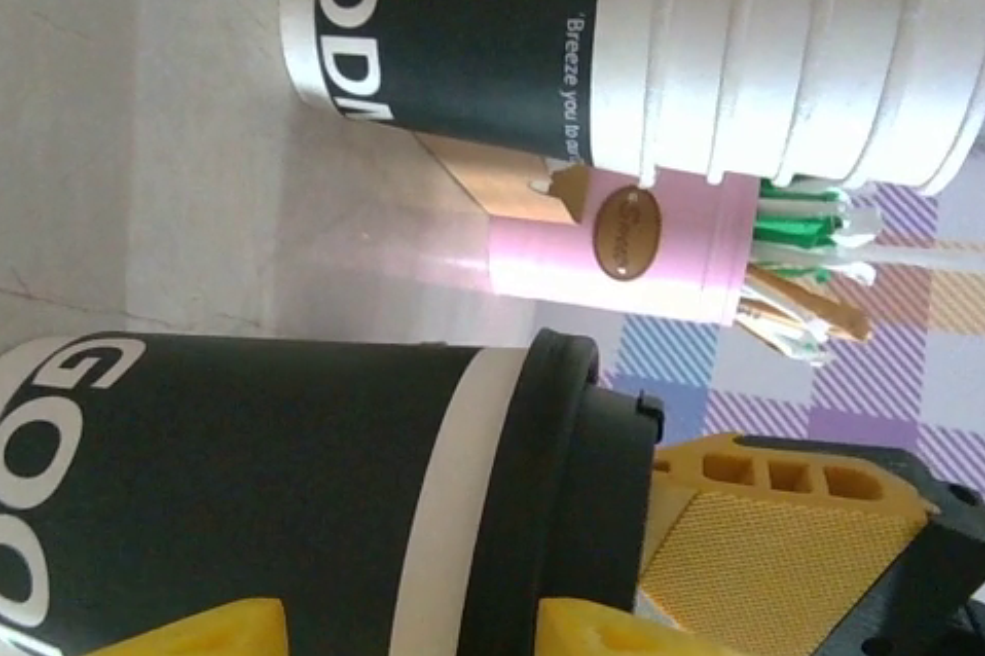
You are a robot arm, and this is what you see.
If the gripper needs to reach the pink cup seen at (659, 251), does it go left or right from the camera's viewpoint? Right.
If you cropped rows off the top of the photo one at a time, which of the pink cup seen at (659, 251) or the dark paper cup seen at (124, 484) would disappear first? The pink cup.
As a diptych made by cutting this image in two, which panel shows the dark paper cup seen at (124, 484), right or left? Left.
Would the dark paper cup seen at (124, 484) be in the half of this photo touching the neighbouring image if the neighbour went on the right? No.
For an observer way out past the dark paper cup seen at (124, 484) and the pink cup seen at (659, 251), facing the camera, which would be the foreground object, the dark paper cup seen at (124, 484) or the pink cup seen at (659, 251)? The pink cup.
